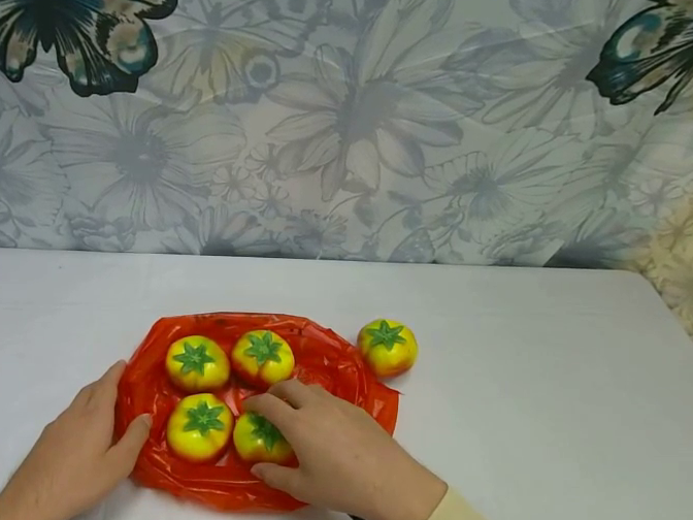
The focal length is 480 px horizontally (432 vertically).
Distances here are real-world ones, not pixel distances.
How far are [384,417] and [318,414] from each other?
0.474 ft

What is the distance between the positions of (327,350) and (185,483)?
22.1cm

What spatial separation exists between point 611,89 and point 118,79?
49.0 centimetres

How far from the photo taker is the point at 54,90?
1.435ft

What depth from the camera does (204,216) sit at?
63.7 centimetres

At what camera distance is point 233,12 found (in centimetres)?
46.0

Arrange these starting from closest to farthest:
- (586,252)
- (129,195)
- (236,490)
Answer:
(236,490), (129,195), (586,252)

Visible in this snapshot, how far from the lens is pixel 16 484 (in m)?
0.321

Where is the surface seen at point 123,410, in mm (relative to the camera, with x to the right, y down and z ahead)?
(-221, 168, 443)

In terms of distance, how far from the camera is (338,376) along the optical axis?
53.8cm

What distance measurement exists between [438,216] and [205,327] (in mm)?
338

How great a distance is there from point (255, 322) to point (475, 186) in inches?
12.95

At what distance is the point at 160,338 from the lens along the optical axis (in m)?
0.496

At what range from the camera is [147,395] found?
457 mm

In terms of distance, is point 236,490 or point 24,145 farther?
point 24,145

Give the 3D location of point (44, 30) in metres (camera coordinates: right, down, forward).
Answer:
(-0.266, -0.227, 0.401)

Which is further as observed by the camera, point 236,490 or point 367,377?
point 367,377

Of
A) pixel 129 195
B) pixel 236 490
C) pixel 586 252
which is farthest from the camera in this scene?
pixel 586 252

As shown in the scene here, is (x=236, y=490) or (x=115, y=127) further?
(x=115, y=127)

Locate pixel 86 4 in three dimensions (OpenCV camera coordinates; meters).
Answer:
(-0.222, -0.244, 0.396)

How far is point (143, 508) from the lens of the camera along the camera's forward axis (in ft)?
1.381

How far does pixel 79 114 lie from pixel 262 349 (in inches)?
13.17

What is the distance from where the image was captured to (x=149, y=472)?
0.409 m
